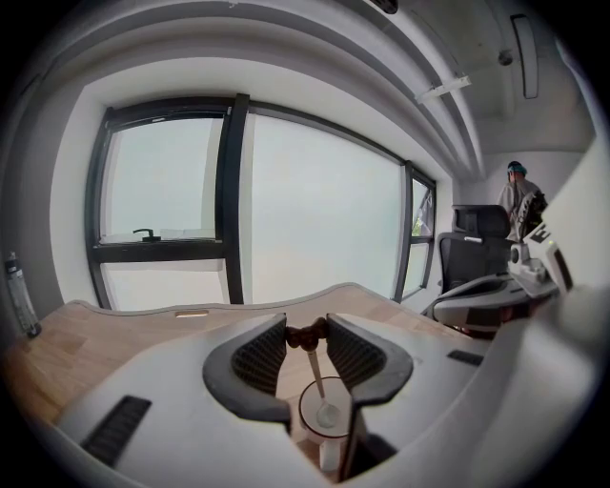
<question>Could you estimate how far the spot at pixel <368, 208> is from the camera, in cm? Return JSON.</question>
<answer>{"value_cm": 119.5}</answer>
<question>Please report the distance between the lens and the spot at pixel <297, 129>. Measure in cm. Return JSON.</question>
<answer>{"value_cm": 84.4}</answer>
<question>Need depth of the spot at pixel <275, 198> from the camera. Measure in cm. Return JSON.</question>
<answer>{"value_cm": 86.0}</answer>
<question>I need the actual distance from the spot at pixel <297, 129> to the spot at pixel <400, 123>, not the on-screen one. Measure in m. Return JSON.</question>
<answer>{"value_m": 0.802}</answer>
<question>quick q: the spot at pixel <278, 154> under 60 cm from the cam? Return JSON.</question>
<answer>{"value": false}</answer>
